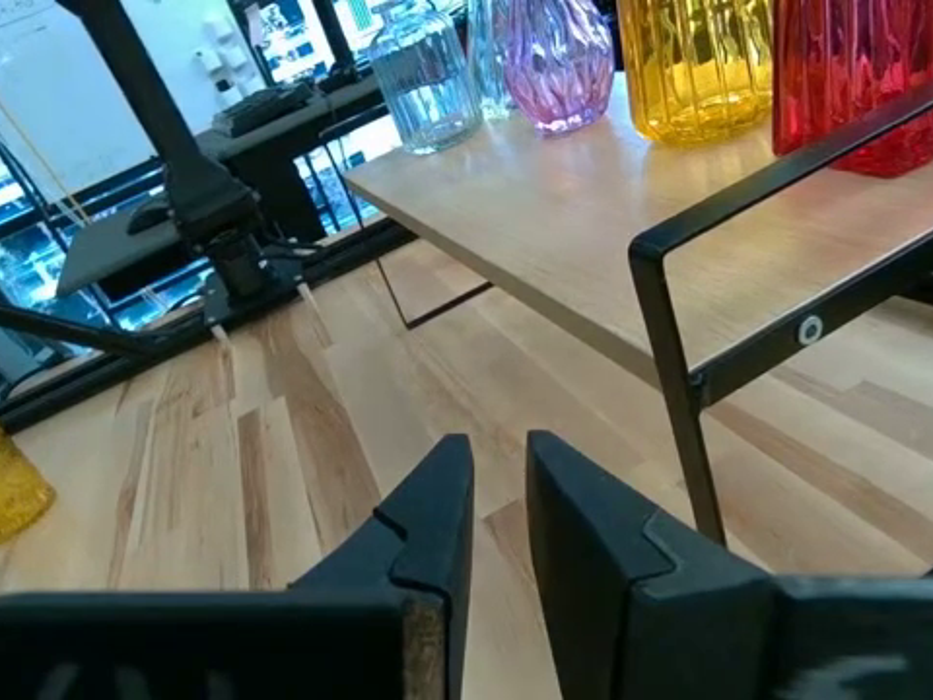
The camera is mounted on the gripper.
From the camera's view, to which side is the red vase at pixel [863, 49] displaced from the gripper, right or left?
right
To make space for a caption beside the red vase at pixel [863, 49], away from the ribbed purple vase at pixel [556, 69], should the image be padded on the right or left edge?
right
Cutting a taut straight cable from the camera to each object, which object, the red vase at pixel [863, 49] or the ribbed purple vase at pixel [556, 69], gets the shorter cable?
the red vase
